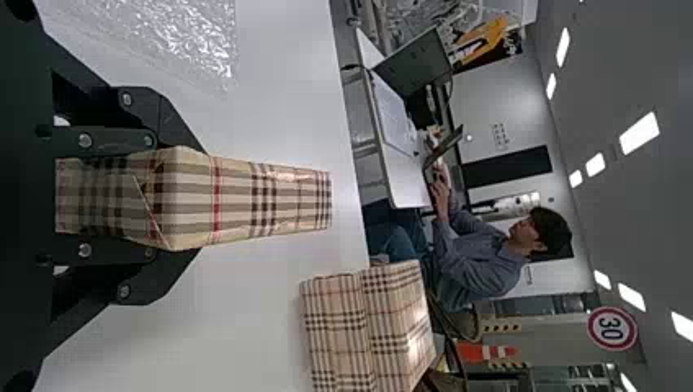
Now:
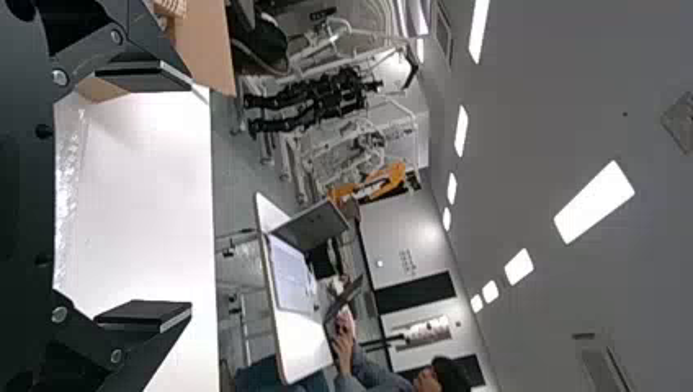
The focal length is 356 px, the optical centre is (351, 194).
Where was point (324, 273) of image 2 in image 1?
[422, 123]
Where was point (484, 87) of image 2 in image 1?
out of view
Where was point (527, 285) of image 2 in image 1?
[646, 151]
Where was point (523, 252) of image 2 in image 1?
[649, 117]
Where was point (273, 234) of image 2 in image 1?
[375, 71]
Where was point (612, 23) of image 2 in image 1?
out of view
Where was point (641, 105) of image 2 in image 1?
out of view
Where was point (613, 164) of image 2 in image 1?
out of view
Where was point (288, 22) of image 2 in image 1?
out of view
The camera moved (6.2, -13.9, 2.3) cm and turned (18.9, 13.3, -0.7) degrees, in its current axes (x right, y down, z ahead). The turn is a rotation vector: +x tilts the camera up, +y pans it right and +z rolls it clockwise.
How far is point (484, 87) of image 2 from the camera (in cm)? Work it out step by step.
Same point in image 1: out of view, so can't triangulate
Depth by eye ≈ 428.8 cm
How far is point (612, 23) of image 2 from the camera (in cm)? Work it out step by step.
Same point in image 1: out of view, so can't triangulate
Depth by eye ≈ 219.9 cm
